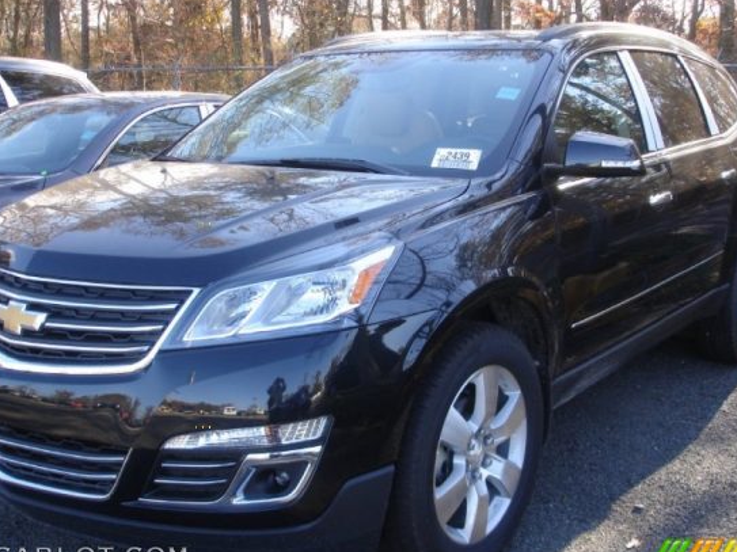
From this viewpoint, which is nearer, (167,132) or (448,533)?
(448,533)

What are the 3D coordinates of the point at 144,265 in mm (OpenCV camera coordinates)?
(-640, -31, 2536)

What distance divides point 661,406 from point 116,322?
3105 millimetres

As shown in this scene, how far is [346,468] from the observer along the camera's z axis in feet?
8.05

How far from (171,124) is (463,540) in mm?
4399

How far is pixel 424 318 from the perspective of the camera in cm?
262

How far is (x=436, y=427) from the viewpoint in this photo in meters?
2.63

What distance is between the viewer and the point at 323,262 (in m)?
2.57

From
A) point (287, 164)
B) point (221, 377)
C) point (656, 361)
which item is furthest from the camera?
point (656, 361)

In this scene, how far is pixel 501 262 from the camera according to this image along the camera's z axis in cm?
299

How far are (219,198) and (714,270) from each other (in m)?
2.89

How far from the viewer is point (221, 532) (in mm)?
2429

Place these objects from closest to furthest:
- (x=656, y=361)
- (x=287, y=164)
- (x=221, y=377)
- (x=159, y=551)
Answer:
(x=221, y=377), (x=159, y=551), (x=287, y=164), (x=656, y=361)

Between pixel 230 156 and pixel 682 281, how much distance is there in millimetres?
2264

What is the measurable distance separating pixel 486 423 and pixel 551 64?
1.59m

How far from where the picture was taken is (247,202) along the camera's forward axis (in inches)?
120

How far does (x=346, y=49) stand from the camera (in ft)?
14.4

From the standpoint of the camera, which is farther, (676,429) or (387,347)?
(676,429)

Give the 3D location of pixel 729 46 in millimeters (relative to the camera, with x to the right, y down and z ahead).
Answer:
(6584, -4184, 16314)

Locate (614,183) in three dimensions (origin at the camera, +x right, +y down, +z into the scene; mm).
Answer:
(1031, -387, 3749)

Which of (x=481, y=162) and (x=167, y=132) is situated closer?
(x=481, y=162)

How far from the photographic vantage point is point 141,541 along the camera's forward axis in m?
2.48

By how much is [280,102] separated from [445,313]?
1.89 meters
